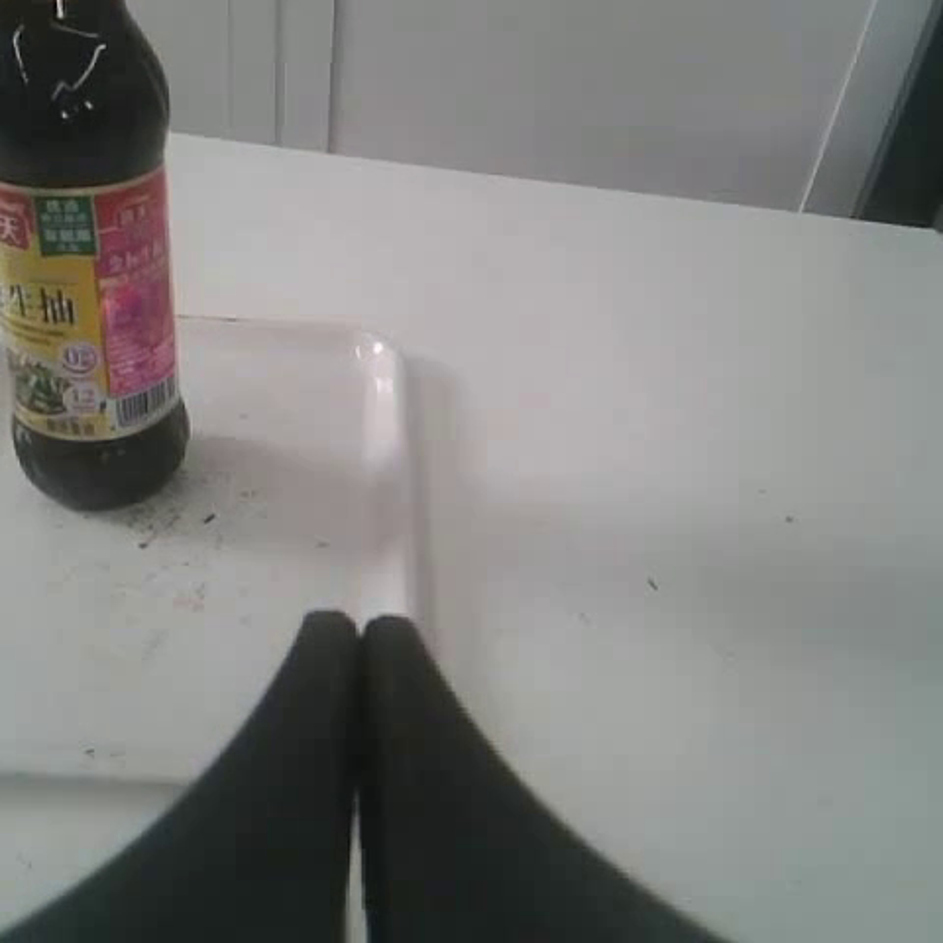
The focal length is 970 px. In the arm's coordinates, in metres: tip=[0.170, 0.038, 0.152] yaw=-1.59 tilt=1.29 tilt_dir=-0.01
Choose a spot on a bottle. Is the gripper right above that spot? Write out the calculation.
Bottle: pixel (57, 93)
Where the gripper would land: below the image
Offset right in the image ≈ -0.088 m
Offset up in the image ≈ 0.212 m
Image right, in the arm's axes = (cos(yaw), sin(yaw)) = (cos(-1.59), sin(-1.59)) = (-0.019, -1.000)
Image up, in the arm's axes = (-sin(yaw), cos(yaw)) = (1.000, -0.019)
Move = offset right * image right + offset up * image up = -0.088 * (-0.019, -1.000) + 0.212 * (1.000, -0.019) = (0.214, 0.084) m
New position = tip + move = (0.170, 0.038) + (0.214, 0.084) = (0.384, 0.122) m
Length of the move = sqrt(0.214^2 + 0.084^2) = 0.230 m
Lined up (within 0.02 m)? 0.230 >= 0.02, so no
